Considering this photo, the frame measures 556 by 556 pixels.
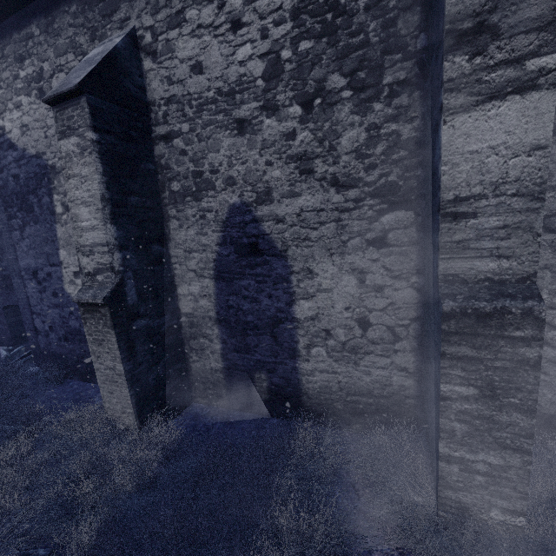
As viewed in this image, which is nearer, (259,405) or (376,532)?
(376,532)

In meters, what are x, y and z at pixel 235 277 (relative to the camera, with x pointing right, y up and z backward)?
(-0.63, 0.01, -4.15)

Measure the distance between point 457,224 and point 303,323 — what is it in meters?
2.31

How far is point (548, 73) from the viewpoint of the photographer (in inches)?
68.4

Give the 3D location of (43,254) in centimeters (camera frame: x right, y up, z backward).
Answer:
(-486, 49, -575)

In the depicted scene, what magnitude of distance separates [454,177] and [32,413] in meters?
6.61

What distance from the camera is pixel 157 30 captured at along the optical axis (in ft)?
12.5

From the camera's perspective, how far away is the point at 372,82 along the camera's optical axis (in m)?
3.01

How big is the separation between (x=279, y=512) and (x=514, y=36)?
4.13 metres

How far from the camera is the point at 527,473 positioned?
2.12 m

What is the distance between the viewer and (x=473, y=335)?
6.73ft

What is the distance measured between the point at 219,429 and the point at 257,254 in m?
2.76

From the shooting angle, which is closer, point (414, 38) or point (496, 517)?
point (496, 517)

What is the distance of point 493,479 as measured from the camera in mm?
2230

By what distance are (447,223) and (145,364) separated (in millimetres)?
4140

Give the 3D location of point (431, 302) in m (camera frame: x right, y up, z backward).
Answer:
(1.46, -0.24, -2.65)

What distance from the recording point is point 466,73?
188 centimetres

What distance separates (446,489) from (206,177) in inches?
173

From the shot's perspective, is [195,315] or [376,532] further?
[195,315]

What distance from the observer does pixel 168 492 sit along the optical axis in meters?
2.91

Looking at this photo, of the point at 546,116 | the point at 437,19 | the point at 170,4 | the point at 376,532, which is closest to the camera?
the point at 546,116

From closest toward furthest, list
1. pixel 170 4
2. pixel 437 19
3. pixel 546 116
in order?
pixel 546 116 → pixel 437 19 → pixel 170 4

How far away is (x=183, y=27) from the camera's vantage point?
366 centimetres
